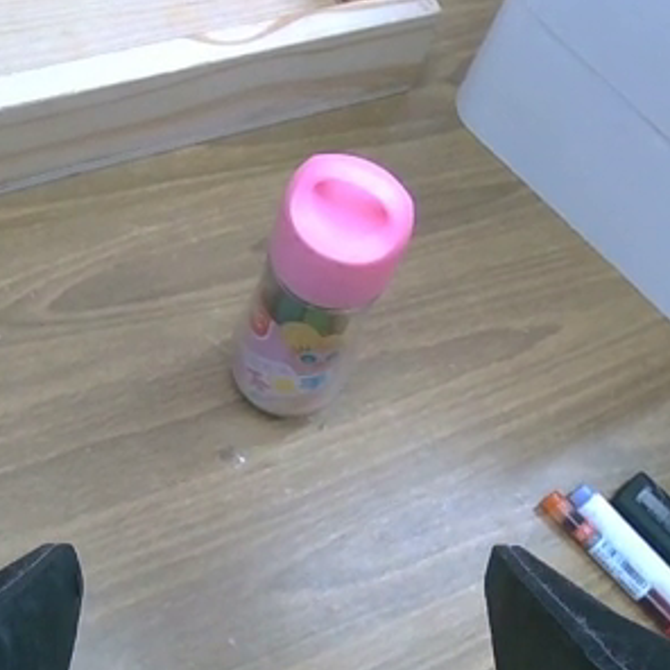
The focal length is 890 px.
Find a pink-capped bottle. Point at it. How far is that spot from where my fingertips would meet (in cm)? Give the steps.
Where the fingertips would meet: pixel (280, 566), depth: about 14.9 cm
Pink-capped bottle: pixel (345, 218), depth: about 27.2 cm
Forward = object depth - fingertip depth = 27.2 - 14.9 = 12.3 cm
Right of the fingertips: about 1.5 cm
Down from the fingertips: about -9.1 cm
Distance = sqrt(forward^2 + right^2 + down^2) = sqrt(12.3^2 + 1.5^2 + (-9.1)^2) = 15.4 cm
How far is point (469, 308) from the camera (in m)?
0.425
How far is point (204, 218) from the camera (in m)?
0.410
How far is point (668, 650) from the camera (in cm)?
9.8
